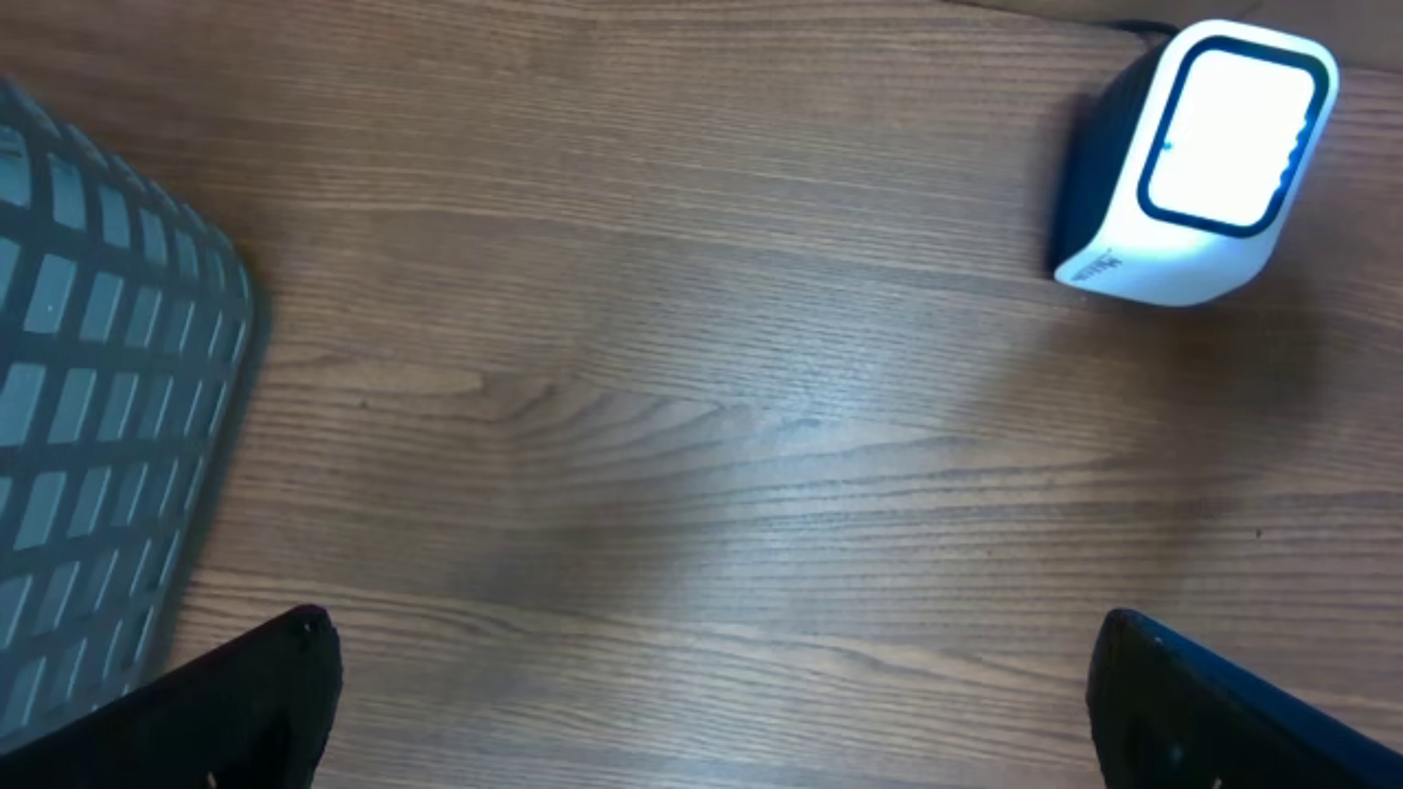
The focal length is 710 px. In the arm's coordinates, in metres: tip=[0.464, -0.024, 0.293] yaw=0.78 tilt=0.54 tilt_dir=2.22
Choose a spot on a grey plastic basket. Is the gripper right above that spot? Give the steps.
Grey plastic basket: pixel (128, 329)
Spot straight below the gripper: (659, 501)
Error right in the image ≈ -0.205 m
Error up in the image ≈ 0.070 m
Image right, in the arm's axes = (cos(yaw), sin(yaw)) = (cos(0.78), sin(0.78)) = (0.711, 0.703)
Image up, in the arm's axes = (-sin(yaw), cos(yaw)) = (-0.703, 0.711)
Move = error right * image right + error up * image up = -0.205 * (0.711, 0.703) + 0.070 * (-0.703, 0.711) = (-0.195, -0.094) m
Target = tip + move = (0.464, -0.024) + (-0.195, -0.094) = (0.269, -0.118) m
Length of the move = sqrt((-0.195)^2 + (-0.094)^2) = 0.216 m
Lined up (within 0.02 m)? 0.216 >= 0.02, so no
